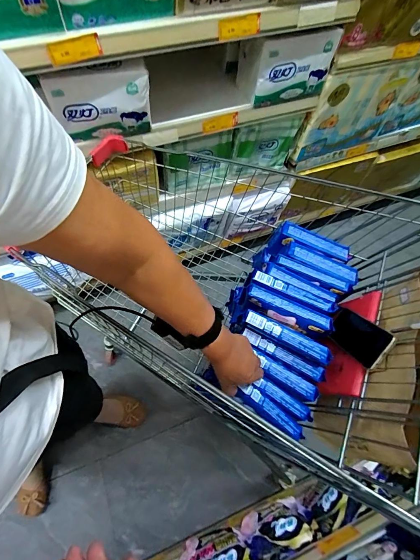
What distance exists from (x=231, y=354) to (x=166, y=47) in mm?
611

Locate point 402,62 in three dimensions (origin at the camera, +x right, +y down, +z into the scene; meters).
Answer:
(0.554, -0.632, 0.864)

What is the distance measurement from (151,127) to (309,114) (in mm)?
504

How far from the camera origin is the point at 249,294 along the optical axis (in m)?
0.643

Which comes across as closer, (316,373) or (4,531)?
(316,373)

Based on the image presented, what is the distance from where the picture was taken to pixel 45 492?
1009 mm

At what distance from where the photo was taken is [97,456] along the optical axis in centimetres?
108.8

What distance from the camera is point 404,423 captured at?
485mm

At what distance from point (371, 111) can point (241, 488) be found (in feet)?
4.298

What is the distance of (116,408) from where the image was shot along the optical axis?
113.5 cm

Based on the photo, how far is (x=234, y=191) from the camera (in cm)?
110.5

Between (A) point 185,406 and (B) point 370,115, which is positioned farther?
(A) point 185,406

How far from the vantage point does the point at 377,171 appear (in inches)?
51.48

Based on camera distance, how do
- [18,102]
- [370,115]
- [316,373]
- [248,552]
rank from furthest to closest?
[370,115] → [248,552] → [316,373] → [18,102]

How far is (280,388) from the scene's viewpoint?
62.6 centimetres

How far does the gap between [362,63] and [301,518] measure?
4.004 feet

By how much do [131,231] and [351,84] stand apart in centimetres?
91.7

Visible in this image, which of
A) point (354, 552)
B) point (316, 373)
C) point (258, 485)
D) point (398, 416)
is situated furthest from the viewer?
point (258, 485)

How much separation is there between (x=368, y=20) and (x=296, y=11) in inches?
8.38

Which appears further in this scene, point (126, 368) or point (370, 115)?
point (126, 368)

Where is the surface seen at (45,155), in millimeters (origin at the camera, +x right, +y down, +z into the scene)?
(-105, -79, 179)

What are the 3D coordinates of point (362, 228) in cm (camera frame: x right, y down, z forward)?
(35.1, -12.6, 73.3)

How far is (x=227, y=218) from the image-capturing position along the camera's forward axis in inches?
46.73
